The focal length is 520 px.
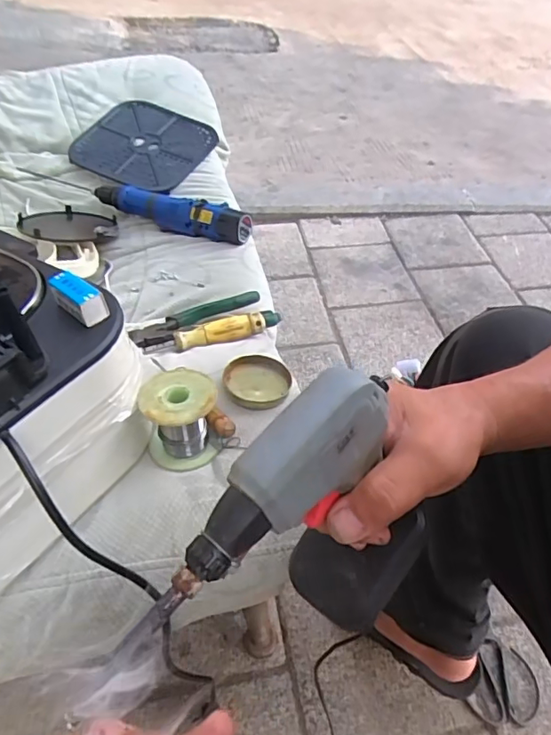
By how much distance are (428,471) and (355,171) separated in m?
1.557

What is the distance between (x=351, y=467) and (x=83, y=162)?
813 millimetres

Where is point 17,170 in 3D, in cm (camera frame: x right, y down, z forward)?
(-42.5, -32.4, 86.5)

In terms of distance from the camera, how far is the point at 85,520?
43.4 centimetres

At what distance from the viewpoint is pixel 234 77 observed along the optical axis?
2.032 m

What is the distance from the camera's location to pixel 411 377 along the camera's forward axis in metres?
0.893

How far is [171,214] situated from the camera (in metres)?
0.789

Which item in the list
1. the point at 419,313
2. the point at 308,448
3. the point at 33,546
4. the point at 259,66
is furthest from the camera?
the point at 259,66

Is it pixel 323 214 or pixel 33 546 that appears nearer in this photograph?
pixel 33 546

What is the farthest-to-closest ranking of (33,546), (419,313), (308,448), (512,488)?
(419,313)
(512,488)
(33,546)
(308,448)

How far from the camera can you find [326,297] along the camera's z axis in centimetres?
129.5

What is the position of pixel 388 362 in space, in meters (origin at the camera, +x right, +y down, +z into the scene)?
(0.249, -0.011, 1.154)

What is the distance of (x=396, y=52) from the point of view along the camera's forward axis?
2461 mm

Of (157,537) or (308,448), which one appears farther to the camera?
(157,537)

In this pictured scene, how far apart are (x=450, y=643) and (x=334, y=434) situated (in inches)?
21.04

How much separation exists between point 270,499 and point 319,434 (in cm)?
3.6

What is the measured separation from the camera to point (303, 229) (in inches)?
57.63

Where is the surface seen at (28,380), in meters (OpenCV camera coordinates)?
(-0.161, 0.008, 0.342)

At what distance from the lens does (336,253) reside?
4.615 ft

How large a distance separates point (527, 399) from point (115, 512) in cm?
32.7

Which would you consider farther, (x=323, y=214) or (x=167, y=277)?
(x=323, y=214)

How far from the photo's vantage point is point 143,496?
0.438 m

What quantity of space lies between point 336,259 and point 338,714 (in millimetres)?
1018
